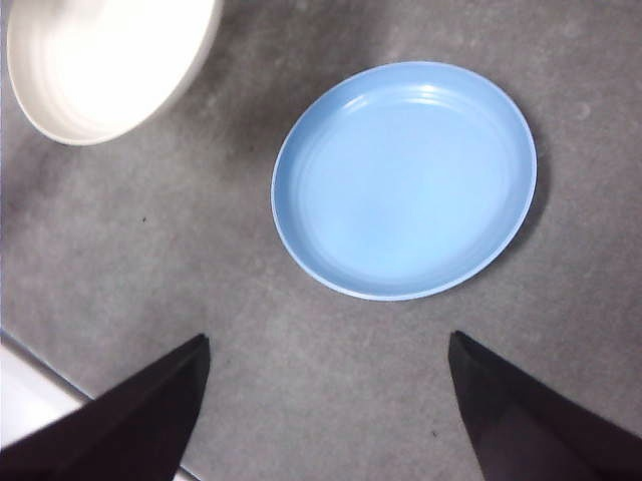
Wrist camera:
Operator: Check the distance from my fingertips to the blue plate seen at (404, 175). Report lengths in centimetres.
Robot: 25.8
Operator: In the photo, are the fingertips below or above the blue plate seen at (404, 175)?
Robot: below
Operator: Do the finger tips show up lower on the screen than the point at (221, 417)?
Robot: no
